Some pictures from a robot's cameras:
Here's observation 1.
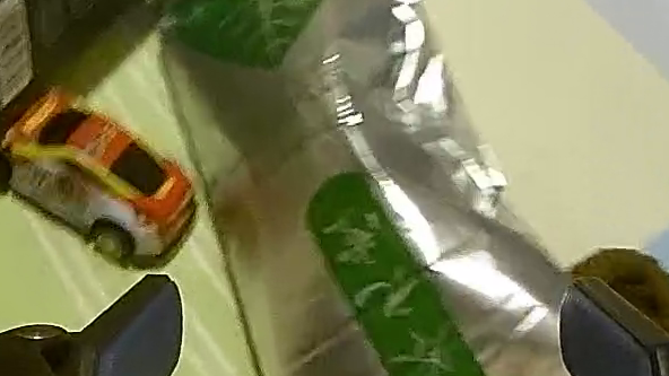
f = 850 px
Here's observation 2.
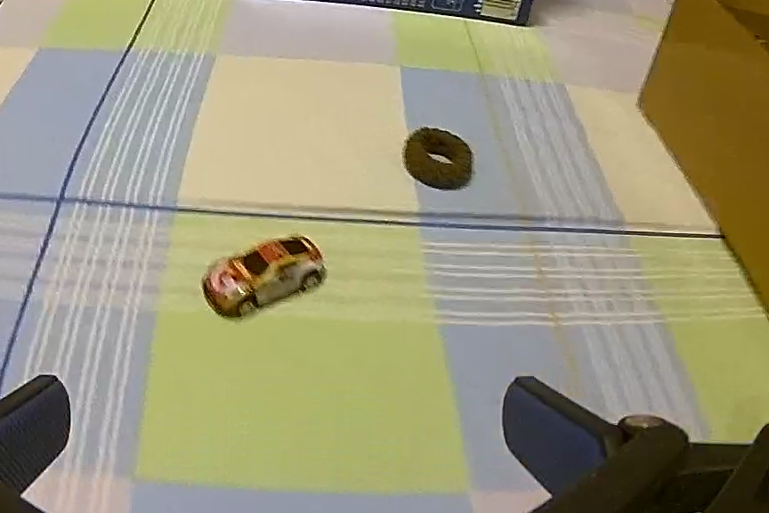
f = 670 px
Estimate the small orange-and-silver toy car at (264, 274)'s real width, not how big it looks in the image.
3.1 cm.
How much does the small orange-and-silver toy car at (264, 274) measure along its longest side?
6.4 cm.
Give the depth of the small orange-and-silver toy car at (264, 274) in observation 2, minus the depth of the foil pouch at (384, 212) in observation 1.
14.4 cm.
